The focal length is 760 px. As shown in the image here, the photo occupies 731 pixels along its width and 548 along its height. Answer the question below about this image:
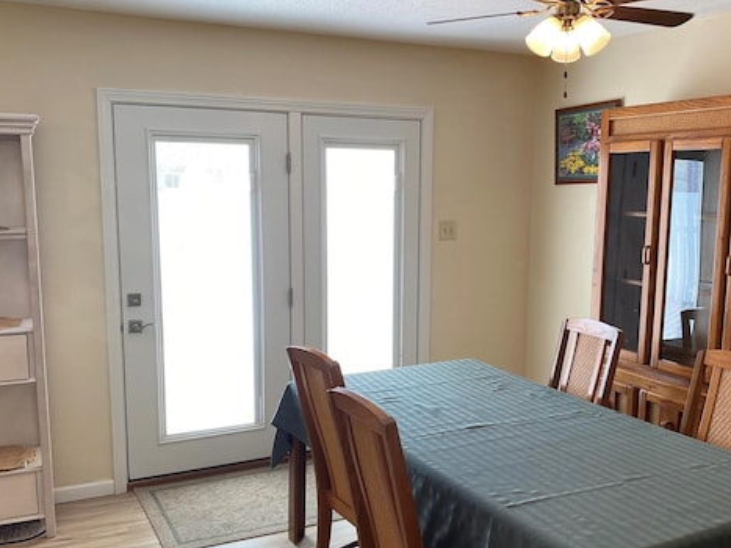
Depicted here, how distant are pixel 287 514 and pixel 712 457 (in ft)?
6.72

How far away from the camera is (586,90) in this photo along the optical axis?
431 cm

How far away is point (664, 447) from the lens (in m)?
2.29

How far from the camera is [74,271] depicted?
3.67 m

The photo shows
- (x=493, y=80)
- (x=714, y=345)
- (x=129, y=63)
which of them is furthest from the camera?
(x=493, y=80)

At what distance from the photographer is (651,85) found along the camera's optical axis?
3.90m

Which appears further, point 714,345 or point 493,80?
point 493,80

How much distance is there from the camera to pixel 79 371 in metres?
3.73

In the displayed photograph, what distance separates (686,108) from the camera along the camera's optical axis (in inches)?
127

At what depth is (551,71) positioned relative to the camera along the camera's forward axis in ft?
15.1

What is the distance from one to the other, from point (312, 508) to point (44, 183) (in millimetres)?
1952

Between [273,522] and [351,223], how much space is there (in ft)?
5.49

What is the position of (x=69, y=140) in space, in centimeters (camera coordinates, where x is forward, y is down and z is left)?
(361, -62, 137)

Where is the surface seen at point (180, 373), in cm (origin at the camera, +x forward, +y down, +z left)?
(396, 52, 95)

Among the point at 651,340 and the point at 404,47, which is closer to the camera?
the point at 651,340

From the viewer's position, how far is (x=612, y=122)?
11.9 ft

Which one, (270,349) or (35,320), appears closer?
(35,320)

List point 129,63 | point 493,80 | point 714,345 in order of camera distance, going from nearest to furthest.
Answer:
point 714,345 < point 129,63 < point 493,80

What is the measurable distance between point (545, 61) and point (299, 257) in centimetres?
193

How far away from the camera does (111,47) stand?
3.66 meters

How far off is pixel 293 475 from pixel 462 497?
140 centimetres

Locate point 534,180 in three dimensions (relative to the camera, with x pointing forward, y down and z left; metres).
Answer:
(4.74, -0.57, -1.05)

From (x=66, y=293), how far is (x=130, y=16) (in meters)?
1.33
